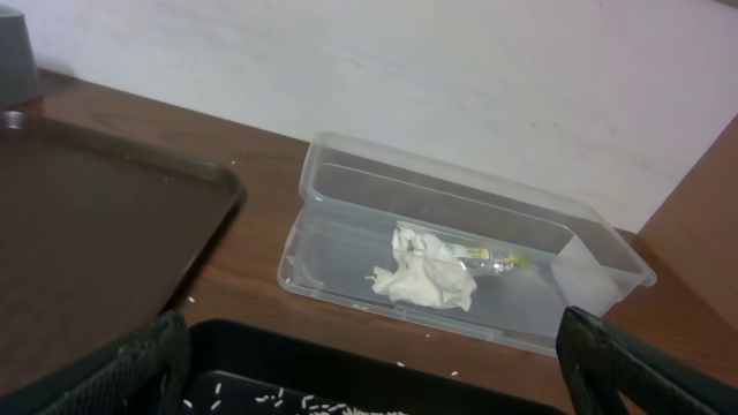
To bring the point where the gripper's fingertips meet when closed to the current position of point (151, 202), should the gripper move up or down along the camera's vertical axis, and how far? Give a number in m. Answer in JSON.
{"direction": "up", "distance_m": 0.038}

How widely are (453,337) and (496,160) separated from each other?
0.350 m

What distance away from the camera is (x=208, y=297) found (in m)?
0.295

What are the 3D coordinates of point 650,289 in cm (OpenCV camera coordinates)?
(39.1, 11.6, 50.7)

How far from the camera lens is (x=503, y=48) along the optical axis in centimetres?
51.3

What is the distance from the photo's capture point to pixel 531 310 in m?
0.373

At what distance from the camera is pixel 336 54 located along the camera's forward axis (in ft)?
1.730

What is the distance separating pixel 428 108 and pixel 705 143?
1.413 feet

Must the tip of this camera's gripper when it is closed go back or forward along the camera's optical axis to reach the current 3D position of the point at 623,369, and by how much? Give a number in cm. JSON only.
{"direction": "back", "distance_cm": 2.3}

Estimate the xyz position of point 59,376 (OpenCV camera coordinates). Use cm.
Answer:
(-5.2, 2.9, 6.3)

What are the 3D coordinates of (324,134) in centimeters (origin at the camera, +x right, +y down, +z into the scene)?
(-4.0, -6.9, 36.4)

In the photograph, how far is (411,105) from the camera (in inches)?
22.02

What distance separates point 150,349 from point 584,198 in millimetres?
685

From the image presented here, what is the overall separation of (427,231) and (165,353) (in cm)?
23.1

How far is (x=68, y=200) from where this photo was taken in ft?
1.114

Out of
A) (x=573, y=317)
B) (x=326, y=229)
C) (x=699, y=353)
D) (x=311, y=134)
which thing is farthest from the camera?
(x=311, y=134)

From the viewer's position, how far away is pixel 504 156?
1.944 ft

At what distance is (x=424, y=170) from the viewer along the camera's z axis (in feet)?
1.268

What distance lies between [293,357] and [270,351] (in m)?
0.015

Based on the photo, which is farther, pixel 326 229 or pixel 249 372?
pixel 326 229

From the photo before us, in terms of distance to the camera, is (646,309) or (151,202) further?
(646,309)

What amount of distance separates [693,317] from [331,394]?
1.640 ft

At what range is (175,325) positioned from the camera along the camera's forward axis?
0.295 feet

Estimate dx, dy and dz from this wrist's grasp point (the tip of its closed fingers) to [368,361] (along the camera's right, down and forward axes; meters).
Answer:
(0.002, 0.065, 0.144)

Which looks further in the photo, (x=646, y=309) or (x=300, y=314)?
(x=646, y=309)

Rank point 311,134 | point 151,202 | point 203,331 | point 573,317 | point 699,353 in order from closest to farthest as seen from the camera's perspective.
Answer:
point 573,317
point 203,331
point 151,202
point 699,353
point 311,134

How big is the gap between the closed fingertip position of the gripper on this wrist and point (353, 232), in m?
0.210
